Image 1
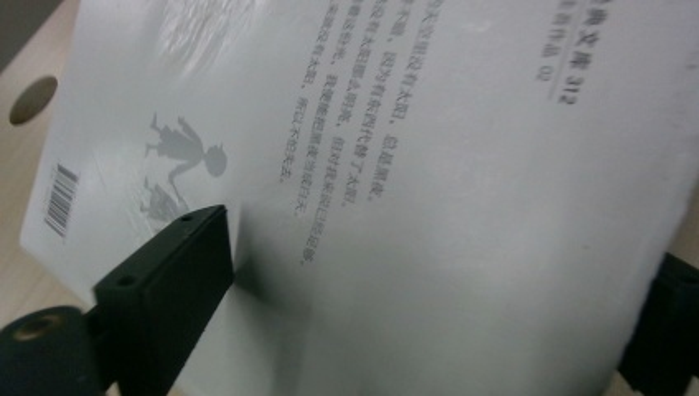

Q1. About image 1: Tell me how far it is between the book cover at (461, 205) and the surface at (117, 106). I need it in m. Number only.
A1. 0.112

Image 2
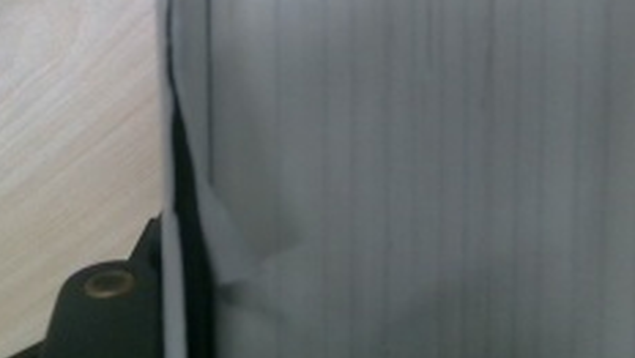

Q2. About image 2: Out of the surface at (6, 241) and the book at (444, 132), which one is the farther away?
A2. surface at (6, 241)

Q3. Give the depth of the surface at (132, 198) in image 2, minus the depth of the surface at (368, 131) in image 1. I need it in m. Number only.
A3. 0.205

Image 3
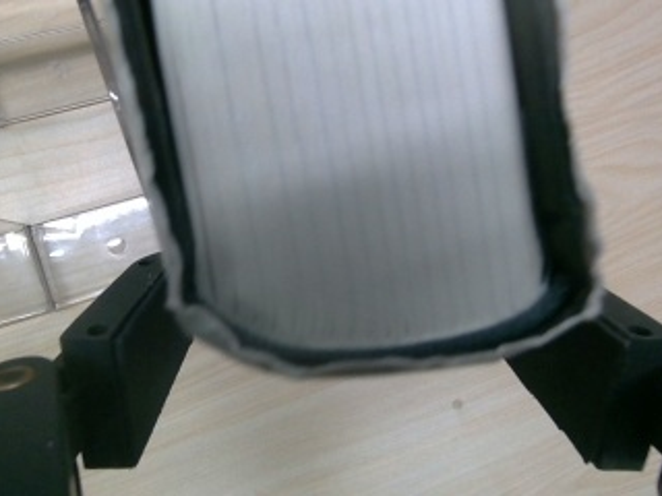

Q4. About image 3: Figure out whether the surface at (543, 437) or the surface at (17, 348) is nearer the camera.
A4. surface at (17, 348)

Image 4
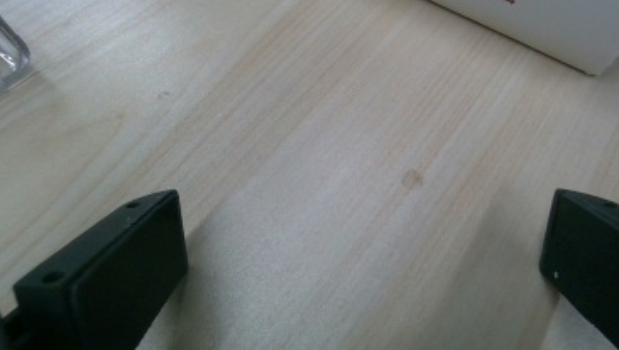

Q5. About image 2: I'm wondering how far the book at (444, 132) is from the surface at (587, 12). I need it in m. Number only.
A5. 0.020

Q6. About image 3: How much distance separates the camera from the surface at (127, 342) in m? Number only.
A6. 0.067

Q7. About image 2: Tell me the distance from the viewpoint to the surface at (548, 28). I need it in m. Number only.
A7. 0.063

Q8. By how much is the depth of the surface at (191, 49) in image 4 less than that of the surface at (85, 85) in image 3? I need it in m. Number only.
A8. 0.095

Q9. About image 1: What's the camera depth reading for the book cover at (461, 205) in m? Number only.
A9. 0.065

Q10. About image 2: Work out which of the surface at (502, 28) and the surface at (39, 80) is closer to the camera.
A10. surface at (502, 28)

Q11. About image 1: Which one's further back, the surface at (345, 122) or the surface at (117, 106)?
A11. surface at (117, 106)

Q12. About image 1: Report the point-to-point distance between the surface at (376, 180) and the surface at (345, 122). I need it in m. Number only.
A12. 0.015

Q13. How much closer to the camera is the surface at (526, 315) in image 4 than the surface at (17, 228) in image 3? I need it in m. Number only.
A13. 0.134

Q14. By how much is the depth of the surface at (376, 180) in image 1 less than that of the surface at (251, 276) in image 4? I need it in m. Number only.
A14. 0.022

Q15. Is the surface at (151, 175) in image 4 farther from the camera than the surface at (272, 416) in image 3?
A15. no

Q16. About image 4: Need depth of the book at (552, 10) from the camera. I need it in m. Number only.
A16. 0.113

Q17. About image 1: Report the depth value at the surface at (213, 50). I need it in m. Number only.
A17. 0.098

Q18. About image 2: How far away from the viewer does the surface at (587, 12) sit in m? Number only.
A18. 0.063

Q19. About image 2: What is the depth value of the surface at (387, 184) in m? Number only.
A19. 0.066

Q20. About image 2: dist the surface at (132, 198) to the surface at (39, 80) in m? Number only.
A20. 0.068

